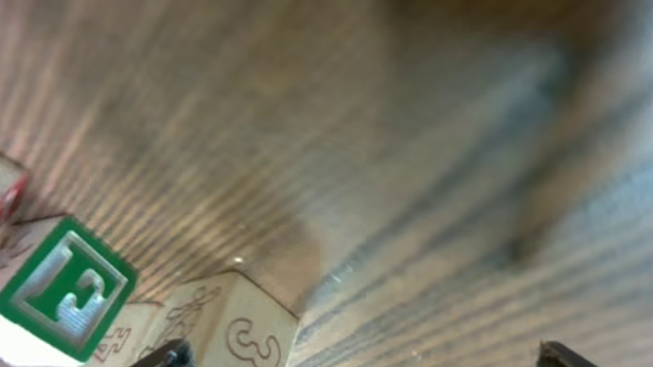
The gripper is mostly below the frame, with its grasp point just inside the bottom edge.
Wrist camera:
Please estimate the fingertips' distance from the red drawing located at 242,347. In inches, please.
about 1.7in
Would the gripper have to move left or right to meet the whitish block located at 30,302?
left
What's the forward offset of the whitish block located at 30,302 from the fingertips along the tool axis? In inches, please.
about 0.8in
